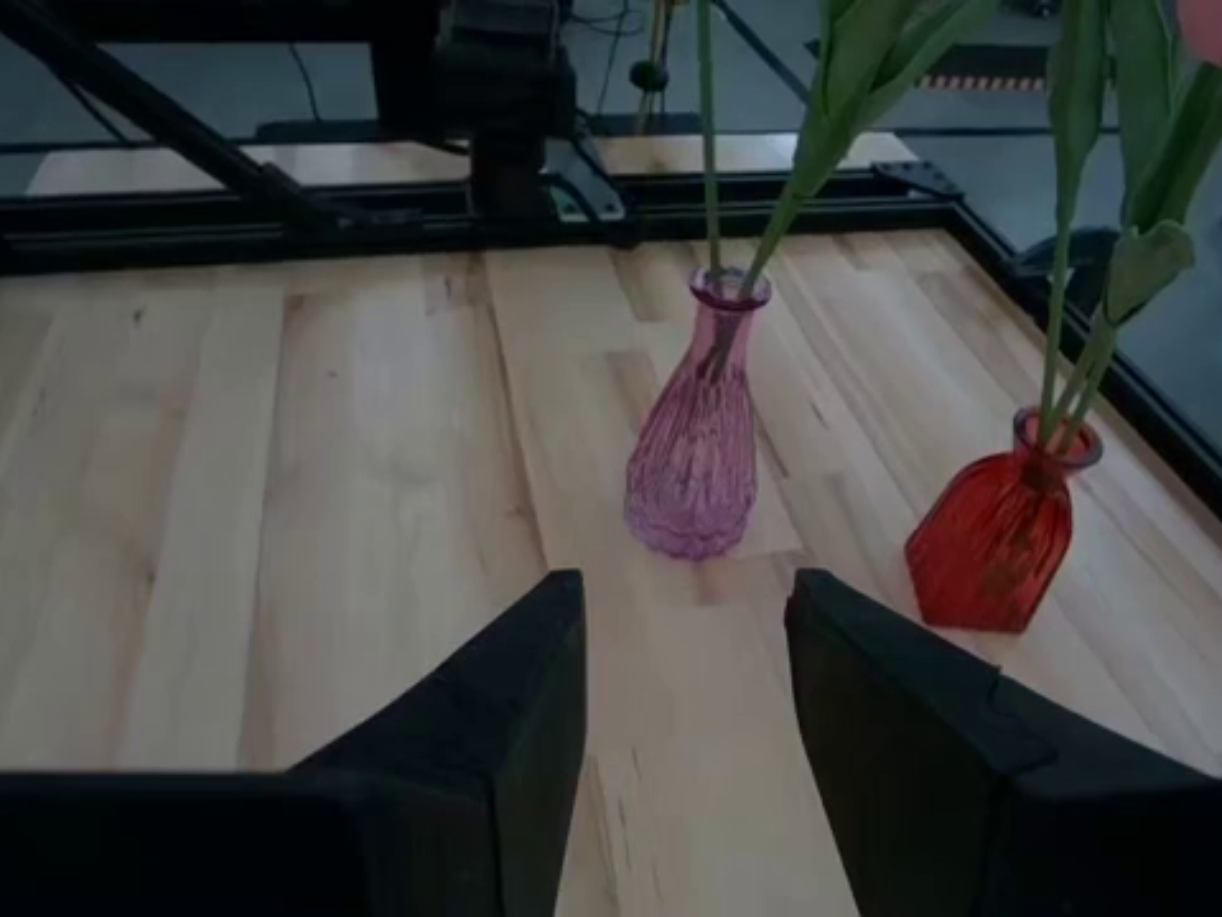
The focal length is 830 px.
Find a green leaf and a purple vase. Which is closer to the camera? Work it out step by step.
Green leaf: at (1154, 255), depth ≈ 22.1 cm
Purple vase: at (691, 472), depth ≈ 39.3 cm
Depths: 22.1 < 39.3
Closer: green leaf
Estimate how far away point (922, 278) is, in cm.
62.4
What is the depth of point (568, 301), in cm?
56.5
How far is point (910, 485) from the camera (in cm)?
46.7
